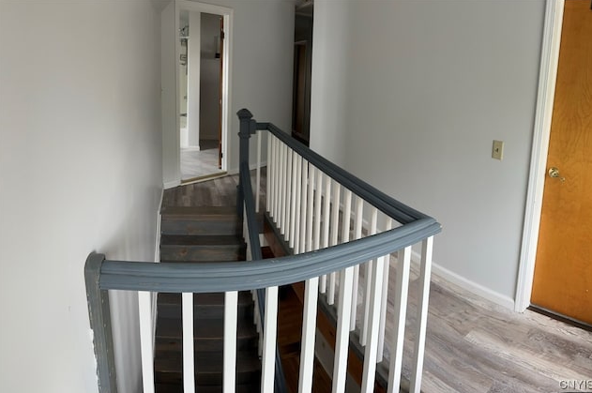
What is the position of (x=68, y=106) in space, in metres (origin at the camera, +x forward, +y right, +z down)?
(1.31, -0.62, -0.24)

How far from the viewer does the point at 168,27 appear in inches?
209

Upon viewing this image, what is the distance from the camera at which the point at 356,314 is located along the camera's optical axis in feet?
9.17

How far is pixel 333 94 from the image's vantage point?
16.7ft

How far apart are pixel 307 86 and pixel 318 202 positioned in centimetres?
708

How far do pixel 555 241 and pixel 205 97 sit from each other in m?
7.15

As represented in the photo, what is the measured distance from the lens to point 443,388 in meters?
2.24

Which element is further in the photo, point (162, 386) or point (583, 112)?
point (162, 386)

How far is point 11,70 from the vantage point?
0.95m

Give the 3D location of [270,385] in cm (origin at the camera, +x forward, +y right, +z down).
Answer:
(131, -7, 52)

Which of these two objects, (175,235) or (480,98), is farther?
(175,235)

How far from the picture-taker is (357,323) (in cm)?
267

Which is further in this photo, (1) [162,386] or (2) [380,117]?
(2) [380,117]

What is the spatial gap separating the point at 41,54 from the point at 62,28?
19 centimetres

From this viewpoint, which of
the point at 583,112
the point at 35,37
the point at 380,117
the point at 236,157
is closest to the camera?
the point at 35,37

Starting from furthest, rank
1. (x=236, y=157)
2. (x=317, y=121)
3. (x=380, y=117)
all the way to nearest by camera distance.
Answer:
(x=236, y=157) → (x=317, y=121) → (x=380, y=117)

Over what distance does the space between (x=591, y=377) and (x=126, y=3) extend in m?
2.89

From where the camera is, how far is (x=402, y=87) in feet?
13.0

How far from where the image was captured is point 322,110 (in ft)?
16.9

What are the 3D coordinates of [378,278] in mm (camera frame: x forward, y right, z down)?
(1554, 266, 263)

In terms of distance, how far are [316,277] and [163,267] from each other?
1.33 feet

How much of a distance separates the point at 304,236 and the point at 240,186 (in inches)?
62.6

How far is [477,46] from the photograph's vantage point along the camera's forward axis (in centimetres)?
316
